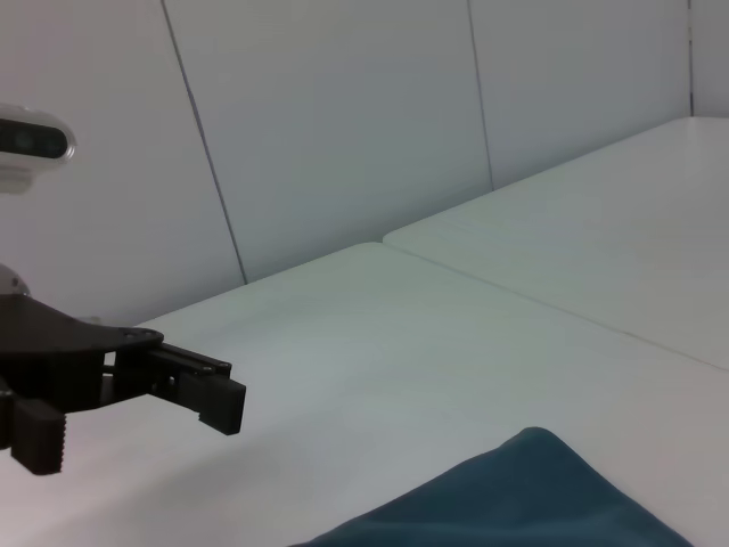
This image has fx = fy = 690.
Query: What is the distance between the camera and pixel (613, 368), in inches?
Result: 20.0 inches.
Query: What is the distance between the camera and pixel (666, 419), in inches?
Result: 17.4 inches.
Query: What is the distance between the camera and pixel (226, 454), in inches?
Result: 20.0 inches.
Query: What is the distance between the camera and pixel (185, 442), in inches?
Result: 21.0 inches.
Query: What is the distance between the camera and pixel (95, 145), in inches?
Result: 29.4 inches.
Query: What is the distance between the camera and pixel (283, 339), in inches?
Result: 26.5 inches.
